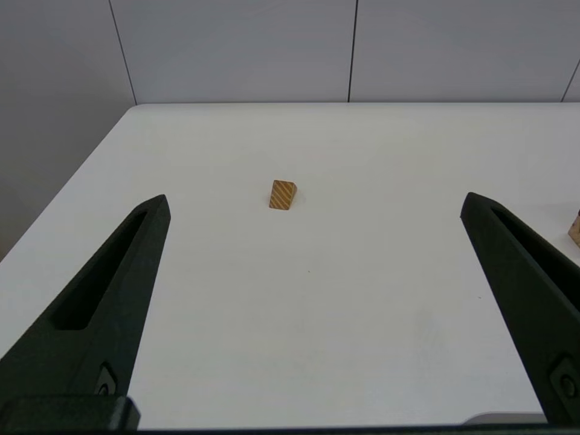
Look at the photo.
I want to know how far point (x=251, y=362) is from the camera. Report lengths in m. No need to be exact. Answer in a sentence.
From the lens, point (x=251, y=362) is about 0.31 m away.
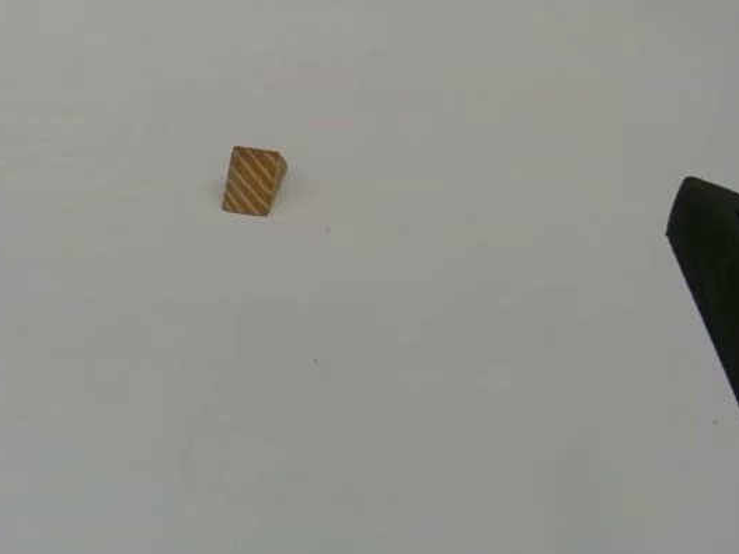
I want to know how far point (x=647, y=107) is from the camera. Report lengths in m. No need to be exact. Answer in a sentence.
From the lens, point (x=647, y=107) is about 0.57 m away.
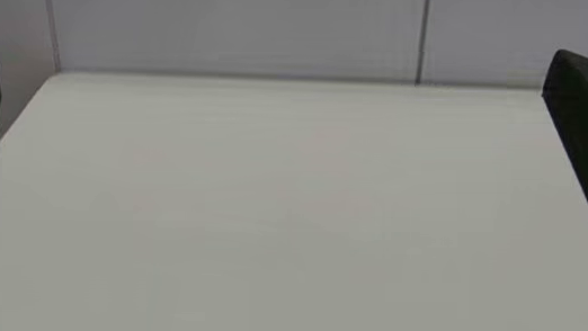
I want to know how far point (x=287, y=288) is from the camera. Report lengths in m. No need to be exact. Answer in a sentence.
From the lens, point (x=287, y=288) is about 0.52 m away.
